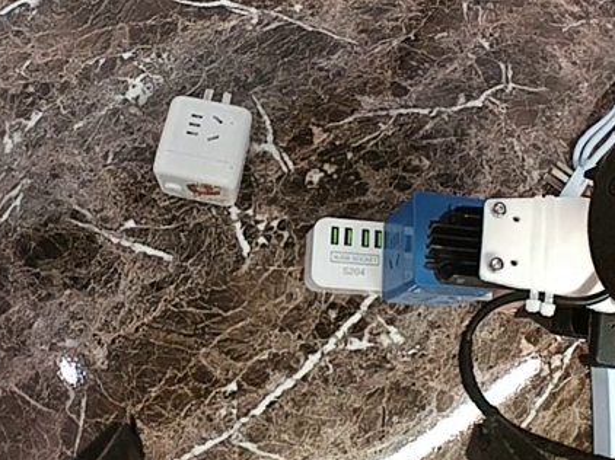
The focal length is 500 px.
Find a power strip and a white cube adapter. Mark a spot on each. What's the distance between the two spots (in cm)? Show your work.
Power strip: pixel (344, 264), depth ≈ 33.8 cm
White cube adapter: pixel (201, 155), depth ≈ 31.9 cm
Gap in the image plane ≈ 11.9 cm
Depth gap = 33.8 − 31.9 = 1.9 cm
Distance = √(gap in the image plane² + depth gap²) = √(11.9² + 1.9²) = 12.1 cm
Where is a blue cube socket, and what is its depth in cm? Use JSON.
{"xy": [411, 272], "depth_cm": 28.1}
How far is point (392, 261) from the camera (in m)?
0.32
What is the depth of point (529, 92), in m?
0.44
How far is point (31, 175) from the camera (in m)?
0.35
